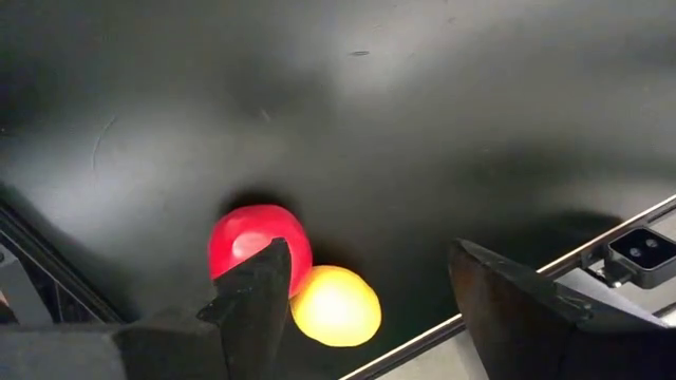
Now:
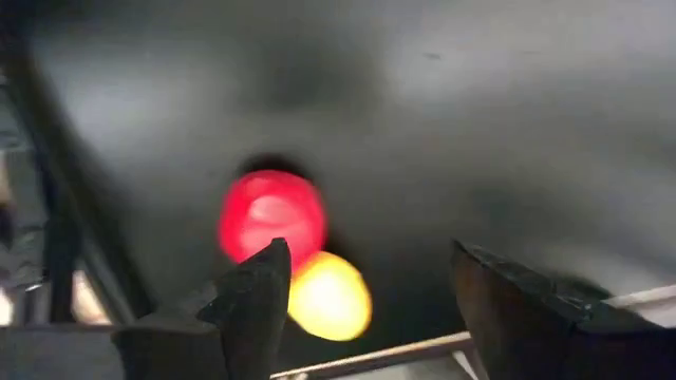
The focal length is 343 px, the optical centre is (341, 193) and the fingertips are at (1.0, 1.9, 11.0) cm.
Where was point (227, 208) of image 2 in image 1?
[212, 254]
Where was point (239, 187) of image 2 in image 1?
[218, 231]
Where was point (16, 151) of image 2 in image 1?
[5, 265]
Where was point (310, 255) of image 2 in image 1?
[305, 275]
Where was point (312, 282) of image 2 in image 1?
[314, 296]
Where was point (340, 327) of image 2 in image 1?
[354, 333]
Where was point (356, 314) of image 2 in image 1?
[367, 316]
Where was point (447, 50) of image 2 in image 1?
[367, 43]
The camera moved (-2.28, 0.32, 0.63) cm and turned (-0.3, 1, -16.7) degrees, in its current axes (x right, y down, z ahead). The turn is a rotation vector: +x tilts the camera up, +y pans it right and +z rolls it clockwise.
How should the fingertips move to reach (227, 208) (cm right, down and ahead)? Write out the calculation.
Match in image 1: (212, 254)
Lens distortion: small
Without the rotation = (212, 254) rotated by (0.3, -1, 16.7) degrees = (193, 212)
Parallax in x = 193 − 227 = -34 px
Pixels from centre = 193 − 341 = -148 px
Depth = (focal length × move right − pixels from centre × move ahead) ÷ parallax = (343 × (-2.28) − (-148) × 0.63) ÷ (-34) = (-782.04 − (-93.24)) ÷ (-34) = -688.8 ÷ (-34) = 20.3 cm
Right of the camera = (x − centre x) × depth ÷ focal length = (227 − 341) × 20.3 ÷ 343 = -6.7 cm
Down from the camera = (y − centre y) × depth ÷ focal length = (208 − 193) × 20.3 ÷ 343 = 0.9 cm
Offset = (right, down, depth) − fingertips = (-6.7, 0.9, 20.3) − (1.0, 1.9, 11.0) = (-7.7, -1.0, 9.3) cm
Between the fingers? no
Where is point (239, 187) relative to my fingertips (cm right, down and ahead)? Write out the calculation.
Match in image 1: (218, 231)
Lens distortion: small
Without the rotation = (218, 231) rotated by (0.3, -1, 16.7) degrees = (206, 191)
Parallax in x = 206 − 239 = -33 px
Pixels from centre = 206 − 341 = -135 px
Depth = (focal length × move right − pixels from centre × move ahead) ÷ parallax = (343 × (-2.28) − (-135) × 0.63) ÷ (-33) = (-782.04 − (-85.05)) ÷ (-33) = -696.99 ÷ (-33) = 21.1 cm
Right of the camera = (x − centre x) × depth ÷ focal length = (239 − 341) × 21.1 ÷ 343 = -6.3 cm
Down from the camera = (y − centre y) × depth ÷ focal length = (187 − 193) × 21.1 ÷ 343 = -0.4 cm
Offset = (right, down, depth) − fingertips = (-6.3, -0.4, 21.1) − (1.0, 1.9, 11.0) = (-7.3, -2.3, 10.1) cm
Between the fingers? no
